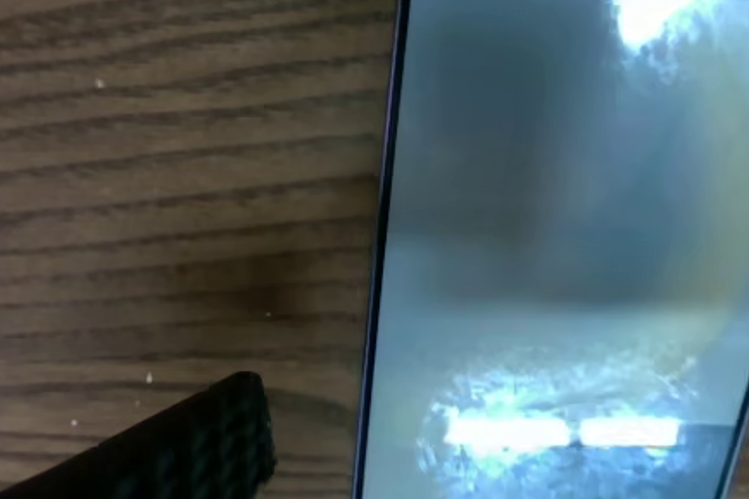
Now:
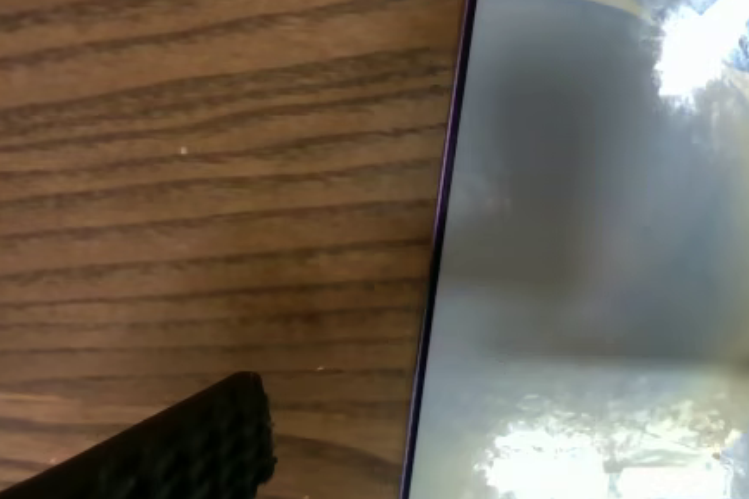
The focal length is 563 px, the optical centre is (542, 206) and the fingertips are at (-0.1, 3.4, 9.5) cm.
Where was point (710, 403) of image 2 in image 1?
[666, 337]
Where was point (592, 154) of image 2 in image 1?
[547, 81]
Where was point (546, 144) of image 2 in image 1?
[498, 72]
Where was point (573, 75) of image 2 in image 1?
out of view
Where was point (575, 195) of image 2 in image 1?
[529, 125]
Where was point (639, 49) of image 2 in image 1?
out of view
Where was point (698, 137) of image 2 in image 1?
[654, 59]
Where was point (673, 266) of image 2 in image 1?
[629, 200]
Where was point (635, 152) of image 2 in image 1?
[591, 78]
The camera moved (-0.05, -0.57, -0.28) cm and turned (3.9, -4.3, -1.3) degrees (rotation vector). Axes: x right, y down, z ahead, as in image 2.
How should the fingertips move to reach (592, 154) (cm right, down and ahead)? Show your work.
Match in image 1: (547, 81)
Lens distortion: small
With the camera's turn undone = (547, 81) rotated by (-3.9, 4.3, 1.3) degrees = (591, 121)
Shift in y = 121 − 154 = -33 px
Pixels from centre = 121 − 206 = -85 px
Depth = (focal length × move down − pixels from centre × move ahead) ÷ shift = (563 × (-0.57) − (-85) × (-0.28)) ÷ (-33) = (-320.91 − 23.8) ÷ (-33) = -344.71 ÷ (-33) = 10.4 cm
Right of the camera = (x − centre x) × depth ÷ focal length = (592 − 542) × 10.4 ÷ 563 = 0.9 cm
Down from the camera = (y − centre y) × depth ÷ focal length = (154 − 206) × 10.4 ÷ 563 = -1.0 cm
From the fingertips = (right, down, depth) − fingertips = (0.9, -1.0, 10.4) − (-0.1, 3.4, 9.5) = (1.0, -4.4, 0.9) cm
Would closing now pinch that exact spot? no
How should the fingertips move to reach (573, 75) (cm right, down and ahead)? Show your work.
Match in image 1: out of view, so can't triangulate
Estimated depth ≈ 9.5 cm
Right of the camera = (x − centre x) × depth ÷ focal length = (573 − 542) × 9.5 ÷ 563 = 0.5 cm
Down from the camera = (y − centre y) × depth ÷ focal length = (75 − 206) × 9.5 ÷ 563 = -2.2 cm
From the fingertips = (right, down, depth) − fingertips = (0.5, -2.2, 9.5) − (-0.1, 3.4, 9.5) = (0.6, -5.6, 0.0) cm
Would closing now pinch that exact spot? no
